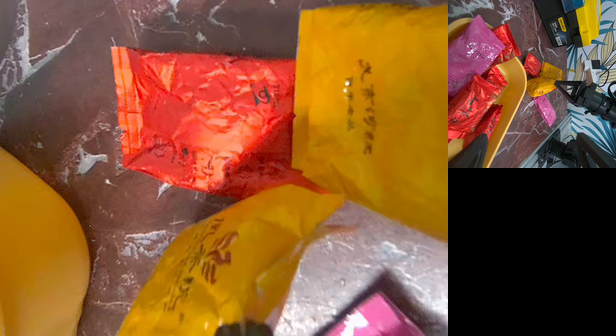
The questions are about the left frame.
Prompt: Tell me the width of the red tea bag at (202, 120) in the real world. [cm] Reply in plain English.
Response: It measures about 5.3 centimetres.

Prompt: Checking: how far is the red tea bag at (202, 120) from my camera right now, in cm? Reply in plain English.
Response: Roughly 15.9 centimetres.

